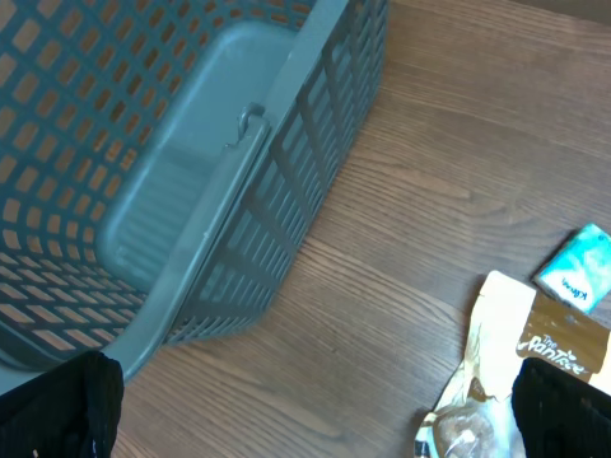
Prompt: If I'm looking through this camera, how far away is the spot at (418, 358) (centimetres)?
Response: 40.9 cm

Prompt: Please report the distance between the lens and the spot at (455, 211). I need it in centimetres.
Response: 44.2 cm

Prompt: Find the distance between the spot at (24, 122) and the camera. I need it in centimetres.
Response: 37.4 cm

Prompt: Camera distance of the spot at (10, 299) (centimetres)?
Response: 27.3 cm

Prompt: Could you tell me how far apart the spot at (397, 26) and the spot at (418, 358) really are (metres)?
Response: 0.404 m

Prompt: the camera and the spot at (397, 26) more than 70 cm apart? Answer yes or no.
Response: no

